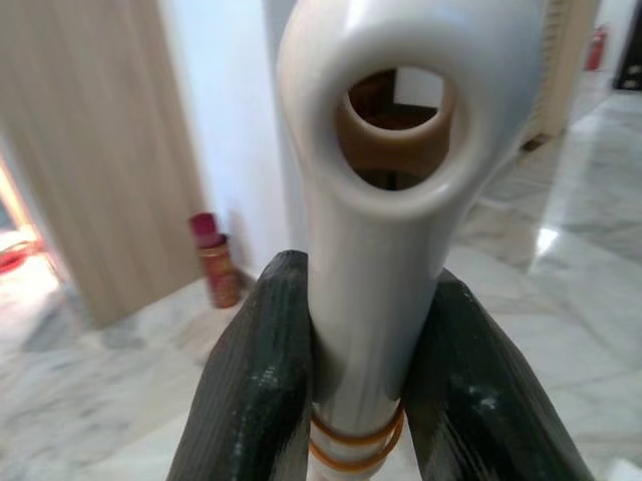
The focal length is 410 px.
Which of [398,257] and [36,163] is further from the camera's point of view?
[36,163]

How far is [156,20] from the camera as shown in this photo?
1.004 meters

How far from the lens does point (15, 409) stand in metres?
0.951

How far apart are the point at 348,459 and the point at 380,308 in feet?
0.161

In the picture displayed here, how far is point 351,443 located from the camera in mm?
87

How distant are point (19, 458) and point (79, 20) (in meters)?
0.953

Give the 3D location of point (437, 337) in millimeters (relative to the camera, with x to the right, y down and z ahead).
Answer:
(19, 16, 68)

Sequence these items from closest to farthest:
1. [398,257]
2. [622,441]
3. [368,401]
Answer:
1. [398,257]
2. [368,401]
3. [622,441]

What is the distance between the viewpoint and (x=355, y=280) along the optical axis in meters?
0.059

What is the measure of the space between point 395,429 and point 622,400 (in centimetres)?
108.2

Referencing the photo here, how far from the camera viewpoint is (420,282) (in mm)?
60

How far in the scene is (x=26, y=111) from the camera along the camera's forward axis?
87.8 centimetres

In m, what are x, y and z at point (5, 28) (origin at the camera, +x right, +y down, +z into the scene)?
(-0.647, -0.427, 0.822)

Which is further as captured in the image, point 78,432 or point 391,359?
point 78,432

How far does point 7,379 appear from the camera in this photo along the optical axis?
3.355ft

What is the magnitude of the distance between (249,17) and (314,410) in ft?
2.981

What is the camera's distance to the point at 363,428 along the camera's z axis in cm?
8.4

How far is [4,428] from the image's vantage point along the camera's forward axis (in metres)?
0.911

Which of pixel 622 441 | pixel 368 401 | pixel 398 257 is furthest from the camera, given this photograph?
pixel 622 441

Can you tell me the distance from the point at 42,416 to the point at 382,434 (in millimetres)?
1130

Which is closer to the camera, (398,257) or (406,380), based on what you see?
(398,257)

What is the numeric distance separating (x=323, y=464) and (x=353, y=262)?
0.061 m

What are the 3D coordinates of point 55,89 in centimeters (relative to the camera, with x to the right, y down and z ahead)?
(-60.2, -33.5, 90.2)
